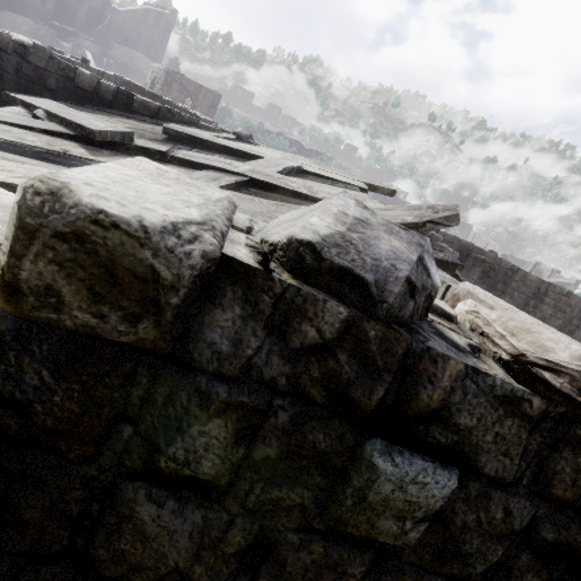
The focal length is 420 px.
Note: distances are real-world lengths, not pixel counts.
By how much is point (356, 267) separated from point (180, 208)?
509 mm

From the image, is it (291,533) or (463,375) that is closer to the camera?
(463,375)

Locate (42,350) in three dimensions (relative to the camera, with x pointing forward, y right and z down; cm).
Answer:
(113, -67, 16)

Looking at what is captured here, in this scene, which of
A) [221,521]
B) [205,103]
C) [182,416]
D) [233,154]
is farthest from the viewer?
[205,103]

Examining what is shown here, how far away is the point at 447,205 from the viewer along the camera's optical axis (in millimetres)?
6284

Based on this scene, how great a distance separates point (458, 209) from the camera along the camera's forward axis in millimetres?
6127

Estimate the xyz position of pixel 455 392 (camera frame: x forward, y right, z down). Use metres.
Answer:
(1.29, 0.49, 0.30)

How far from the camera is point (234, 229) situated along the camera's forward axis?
1.33 metres

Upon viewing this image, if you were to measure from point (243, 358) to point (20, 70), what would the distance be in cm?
1156

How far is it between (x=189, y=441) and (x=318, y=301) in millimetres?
576

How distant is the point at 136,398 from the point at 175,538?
54 cm

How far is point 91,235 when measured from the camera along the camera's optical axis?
3.06ft

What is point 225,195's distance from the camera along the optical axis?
1.55 meters

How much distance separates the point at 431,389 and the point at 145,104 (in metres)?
10.4

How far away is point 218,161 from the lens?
22.9ft

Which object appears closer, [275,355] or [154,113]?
[275,355]

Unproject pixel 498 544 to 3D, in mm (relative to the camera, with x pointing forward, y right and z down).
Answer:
(1534, 720, 878)

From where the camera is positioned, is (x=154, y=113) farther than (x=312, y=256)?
Yes

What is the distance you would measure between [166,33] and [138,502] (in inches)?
3547

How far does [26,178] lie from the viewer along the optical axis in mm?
4212

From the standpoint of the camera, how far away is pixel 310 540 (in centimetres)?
145

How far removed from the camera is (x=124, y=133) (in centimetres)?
656

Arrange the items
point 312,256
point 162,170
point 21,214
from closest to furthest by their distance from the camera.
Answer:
point 21,214 < point 312,256 < point 162,170
